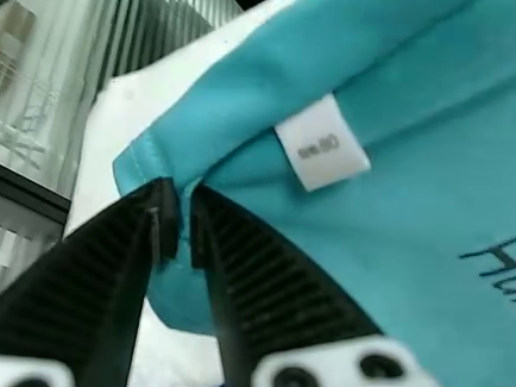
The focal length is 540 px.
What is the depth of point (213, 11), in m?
1.344
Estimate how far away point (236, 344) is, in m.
0.085
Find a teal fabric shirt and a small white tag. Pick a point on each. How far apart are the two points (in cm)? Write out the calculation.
Teal fabric shirt: at (447, 47), depth ≈ 12.6 cm
Small white tag: at (325, 154), depth ≈ 13.4 cm
Difference across the image ≈ 3.7 cm
Depth difference = 13.4 - 12.6 = 0.8 cm
Distance = sqrt(difference across the image^2 + depth difference^2) = sqrt(3.7^2 + 0.8^2) = 3.8 cm
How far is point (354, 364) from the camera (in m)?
0.075
